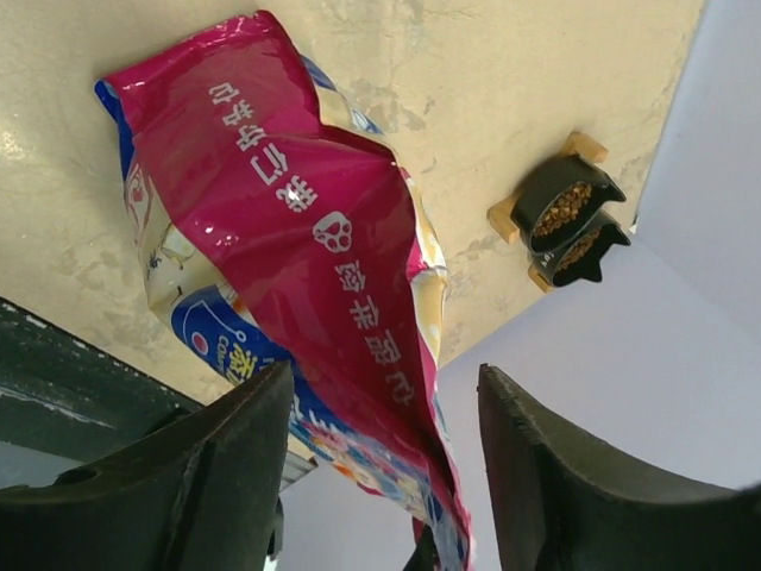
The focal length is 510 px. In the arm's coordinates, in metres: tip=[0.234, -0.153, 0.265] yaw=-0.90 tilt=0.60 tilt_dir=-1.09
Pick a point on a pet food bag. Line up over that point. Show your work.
Pet food bag: at (290, 255)
Where the gripper would land: (128, 11)
Offset right in the image ≈ 0.004 m
Offset up in the image ≈ -0.032 m
Image right, in the arm's axes = (cos(yaw), sin(yaw)) = (cos(-0.90), sin(-0.90)) = (0.622, -0.783)
Image up, in the arm's axes = (-sin(yaw), cos(yaw)) = (0.783, 0.622)
Move = offset right × image right + offset up × image up = 0.004 × (0.622, -0.783) + (-0.032) × (0.783, 0.622) = (-0.023, -0.023) m
Target = tip + move = (0.234, -0.153) + (-0.023, -0.023) = (0.211, -0.176) m
Length of the move = √((-0.023)² + (-0.023)²) = 0.033 m
Lined up to begin with (within 0.02 m)? 0.033 ≥ 0.02, so no
